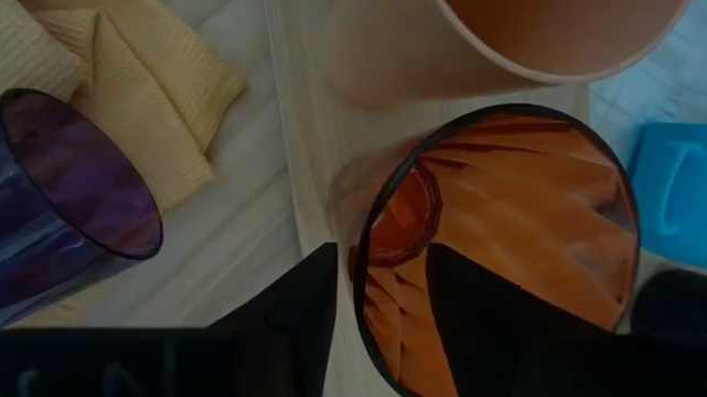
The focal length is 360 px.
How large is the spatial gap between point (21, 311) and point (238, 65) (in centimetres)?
16.3

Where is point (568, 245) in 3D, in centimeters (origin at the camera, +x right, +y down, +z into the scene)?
(7.5, 1.6, 12.5)

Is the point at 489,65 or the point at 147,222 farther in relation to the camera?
the point at 147,222

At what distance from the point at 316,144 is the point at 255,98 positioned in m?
0.058

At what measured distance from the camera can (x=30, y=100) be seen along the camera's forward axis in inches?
5.94

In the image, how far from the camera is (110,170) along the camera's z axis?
189mm

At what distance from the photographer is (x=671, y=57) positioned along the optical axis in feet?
0.893

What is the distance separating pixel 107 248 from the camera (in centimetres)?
14.5

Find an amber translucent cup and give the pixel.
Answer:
(499, 254)

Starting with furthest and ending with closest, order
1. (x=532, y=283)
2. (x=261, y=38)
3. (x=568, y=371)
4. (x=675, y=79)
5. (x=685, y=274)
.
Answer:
(x=685, y=274) > (x=675, y=79) > (x=261, y=38) > (x=532, y=283) > (x=568, y=371)

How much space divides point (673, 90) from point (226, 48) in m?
0.330

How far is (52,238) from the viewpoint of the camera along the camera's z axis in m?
0.135

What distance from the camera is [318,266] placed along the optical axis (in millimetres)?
87

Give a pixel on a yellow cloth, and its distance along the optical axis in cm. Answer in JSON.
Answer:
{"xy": [143, 75], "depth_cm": 20.1}

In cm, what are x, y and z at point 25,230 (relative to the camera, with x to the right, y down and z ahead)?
(-12.1, 1.2, 13.2)

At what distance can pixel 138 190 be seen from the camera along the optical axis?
20.0 cm

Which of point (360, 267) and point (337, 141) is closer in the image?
point (360, 267)

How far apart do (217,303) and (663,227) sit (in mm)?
292

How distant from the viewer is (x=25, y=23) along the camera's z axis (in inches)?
6.48
